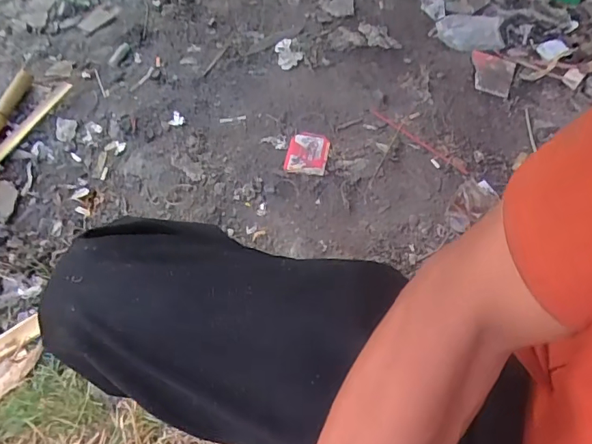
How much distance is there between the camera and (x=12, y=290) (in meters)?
0.79

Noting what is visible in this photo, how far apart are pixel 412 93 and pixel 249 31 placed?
496mm

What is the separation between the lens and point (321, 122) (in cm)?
99.2

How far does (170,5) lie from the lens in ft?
4.72

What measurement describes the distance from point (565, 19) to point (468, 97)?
411 mm

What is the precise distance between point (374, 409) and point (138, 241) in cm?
23.3

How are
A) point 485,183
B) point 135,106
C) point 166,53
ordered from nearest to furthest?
point 485,183 → point 135,106 → point 166,53

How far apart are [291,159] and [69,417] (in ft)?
1.79

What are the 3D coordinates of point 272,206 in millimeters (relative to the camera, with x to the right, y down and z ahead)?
(-41, -27, 868)

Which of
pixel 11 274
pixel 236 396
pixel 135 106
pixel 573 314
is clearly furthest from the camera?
pixel 135 106

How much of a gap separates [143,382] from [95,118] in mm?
823

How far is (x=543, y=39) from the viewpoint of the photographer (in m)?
1.12

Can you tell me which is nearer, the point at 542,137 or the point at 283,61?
the point at 542,137

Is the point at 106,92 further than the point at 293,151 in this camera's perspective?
Yes

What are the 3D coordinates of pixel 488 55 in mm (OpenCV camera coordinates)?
(431, -372, 1068)

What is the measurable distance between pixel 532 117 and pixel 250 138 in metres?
0.58

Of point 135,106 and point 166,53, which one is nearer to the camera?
point 135,106

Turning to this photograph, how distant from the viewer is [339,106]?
1.01 meters

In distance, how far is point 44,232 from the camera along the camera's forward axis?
0.88 meters

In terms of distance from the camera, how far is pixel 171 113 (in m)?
1.03

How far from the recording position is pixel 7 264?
82.5 cm

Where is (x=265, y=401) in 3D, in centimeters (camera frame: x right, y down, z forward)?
(-2.2, 13.1, 35.6)

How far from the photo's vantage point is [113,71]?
116.5 centimetres
